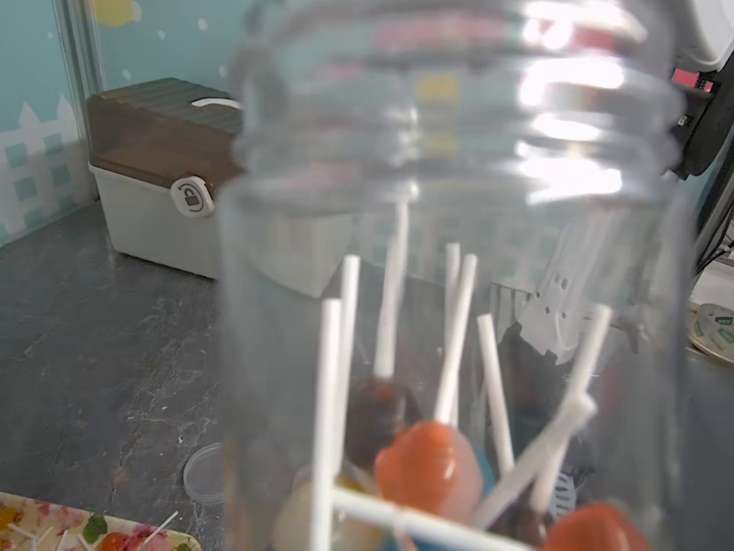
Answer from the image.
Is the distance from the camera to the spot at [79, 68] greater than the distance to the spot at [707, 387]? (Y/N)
Y
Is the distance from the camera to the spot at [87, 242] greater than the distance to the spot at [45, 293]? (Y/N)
Y
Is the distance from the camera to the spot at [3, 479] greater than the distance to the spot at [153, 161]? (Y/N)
N
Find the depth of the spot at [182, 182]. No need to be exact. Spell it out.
Sixty-two centimetres
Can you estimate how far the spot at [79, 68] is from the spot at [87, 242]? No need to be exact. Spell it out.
Twenty-seven centimetres
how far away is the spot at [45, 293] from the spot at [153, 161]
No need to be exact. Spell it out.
Twenty-one centimetres
